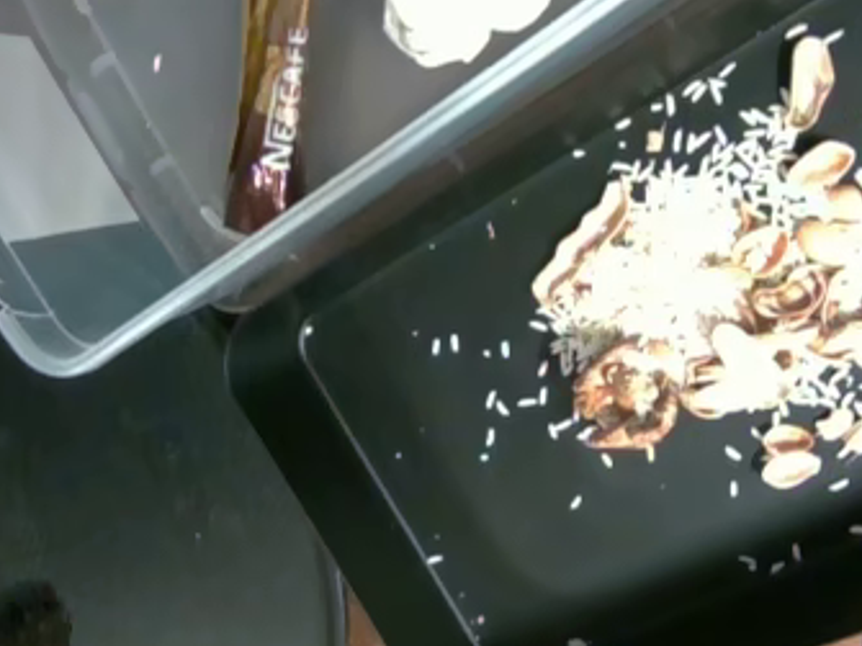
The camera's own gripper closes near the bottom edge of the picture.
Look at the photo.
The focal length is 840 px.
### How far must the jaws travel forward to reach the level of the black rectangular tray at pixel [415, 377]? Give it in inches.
I'd say 8.5 inches.

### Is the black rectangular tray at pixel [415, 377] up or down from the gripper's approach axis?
Move down.

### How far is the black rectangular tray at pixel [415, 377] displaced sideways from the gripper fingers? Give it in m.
Probably 0.019 metres left.

